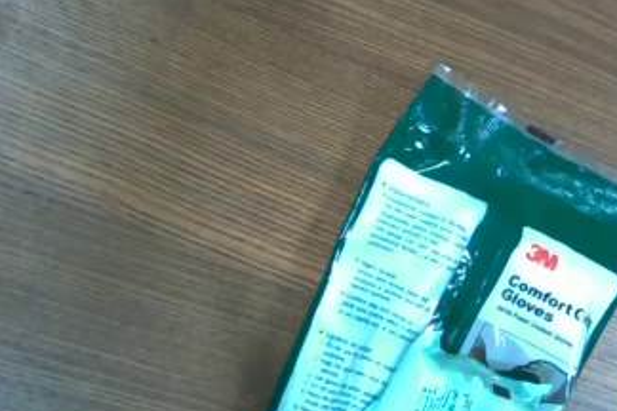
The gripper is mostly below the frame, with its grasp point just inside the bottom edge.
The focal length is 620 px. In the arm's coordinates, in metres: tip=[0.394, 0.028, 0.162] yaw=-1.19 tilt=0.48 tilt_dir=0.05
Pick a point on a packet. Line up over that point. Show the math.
Packet: pixel (490, 240)
Spot straight below the gripper: (235, 249)
Offset right in the picture ≈ 0.111 m
Offset up in the picture ≈ 0.004 m
Picture right, in the arm's axes = (cos(yaw), sin(yaw)) = (cos(-1.19), sin(-1.19)) = (0.372, -0.928)
Picture up, in the arm's axes = (-sin(yaw), cos(yaw)) = (0.928, 0.372)
Move = offset right × picture right + offset up × picture up = 0.111 × (0.372, -0.928) + 0.004 × (0.928, 0.372) = (0.045, -0.102) m
Goal = tip + move = (0.394, 0.028) + (0.045, -0.102) = (0.439, -0.074) m
Distance to move = √(0.045² + (-0.102)²) = 0.111 m
Lined up before moving (within 0.02 m)? 0.111 ≥ 0.02, so no
